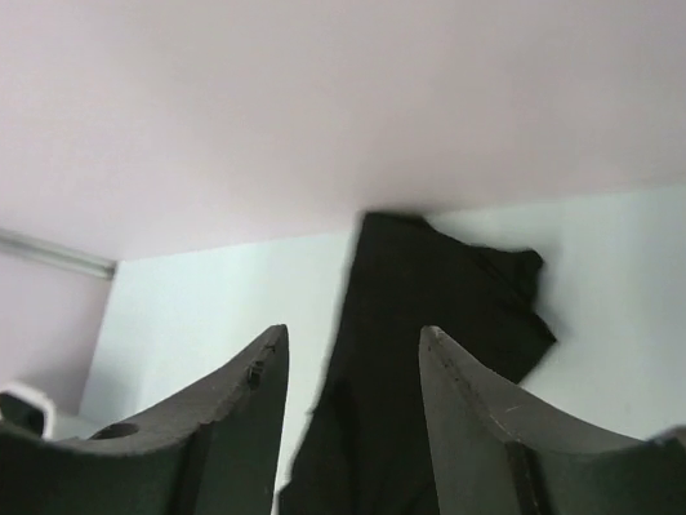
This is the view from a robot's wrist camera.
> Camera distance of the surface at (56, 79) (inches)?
11.8 inches.
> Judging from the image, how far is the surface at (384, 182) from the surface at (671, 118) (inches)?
7.1 inches.
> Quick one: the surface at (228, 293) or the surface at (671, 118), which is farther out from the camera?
The surface at (228, 293).
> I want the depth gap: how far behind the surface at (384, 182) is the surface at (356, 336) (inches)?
2.1 inches.
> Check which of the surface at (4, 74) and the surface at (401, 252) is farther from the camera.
The surface at (401, 252).
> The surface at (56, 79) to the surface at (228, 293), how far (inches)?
13.0 inches.
